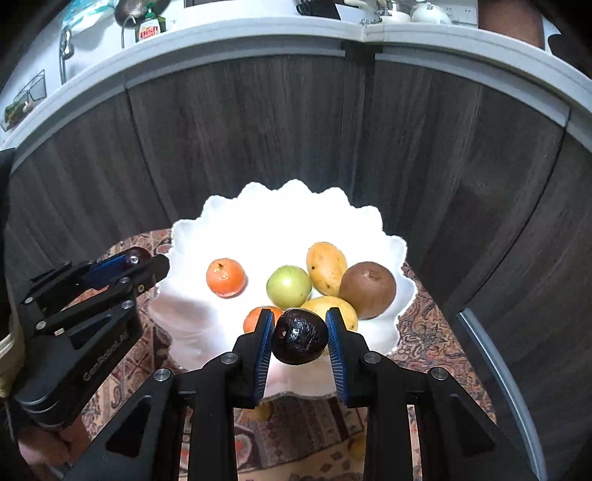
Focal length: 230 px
**Question:** Can you tell if the green apple at pixel (289, 286) is closer to the camera than the kiwi at pixel (367, 289)?
**Answer:** no

**Question:** Quick one: depth of the white scalloped bowl at pixel (281, 211)? Round it. Tell me briefly.
**Answer:** It's roughly 32 cm from the lens.

**Question:** From this vantage point, how far off is the patterned cloth at pixel (426, 326)? Round it. Tell me briefly.
**Answer:** 24 cm, roughly.

